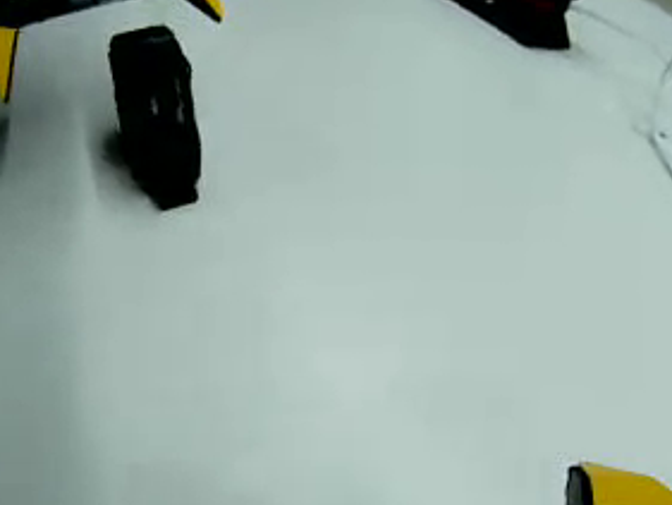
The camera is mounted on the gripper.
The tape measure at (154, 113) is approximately 5 centimetres in width.
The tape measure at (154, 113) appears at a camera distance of 29 centimetres.
